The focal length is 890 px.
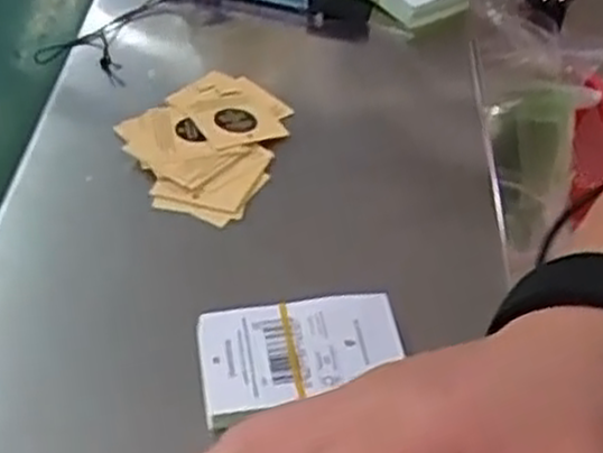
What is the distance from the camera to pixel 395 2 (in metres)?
0.550

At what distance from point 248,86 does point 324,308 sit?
16.7 centimetres

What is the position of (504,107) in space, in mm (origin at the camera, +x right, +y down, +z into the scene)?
(169, -100, 750)

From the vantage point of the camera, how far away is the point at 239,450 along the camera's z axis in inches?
9.73

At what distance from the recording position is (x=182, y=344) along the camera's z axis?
84.6 cm

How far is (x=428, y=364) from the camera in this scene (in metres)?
0.261

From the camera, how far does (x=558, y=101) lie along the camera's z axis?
0.757 m

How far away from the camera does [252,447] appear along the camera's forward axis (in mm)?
245

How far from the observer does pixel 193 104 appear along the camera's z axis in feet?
1.541

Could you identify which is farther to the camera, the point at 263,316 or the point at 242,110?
the point at 242,110

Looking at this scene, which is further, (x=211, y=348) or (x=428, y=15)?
(x=428, y=15)

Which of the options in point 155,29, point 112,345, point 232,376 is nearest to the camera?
point 232,376

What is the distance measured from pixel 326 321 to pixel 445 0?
10.38 inches

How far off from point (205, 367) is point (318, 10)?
268mm

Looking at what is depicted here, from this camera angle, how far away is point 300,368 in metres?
0.349

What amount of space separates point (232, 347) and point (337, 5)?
0.860 ft

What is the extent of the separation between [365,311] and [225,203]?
97mm

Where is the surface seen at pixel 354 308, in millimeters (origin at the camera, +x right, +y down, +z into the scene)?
(22, 34, 371)

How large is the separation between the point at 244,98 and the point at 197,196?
80 millimetres

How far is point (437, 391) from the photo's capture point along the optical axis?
240 mm

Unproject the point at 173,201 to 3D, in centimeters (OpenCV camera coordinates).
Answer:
(-6.2, -1.2, 42.3)

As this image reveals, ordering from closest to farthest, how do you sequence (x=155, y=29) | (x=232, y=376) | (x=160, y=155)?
(x=232, y=376)
(x=160, y=155)
(x=155, y=29)

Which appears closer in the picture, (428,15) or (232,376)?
(232,376)
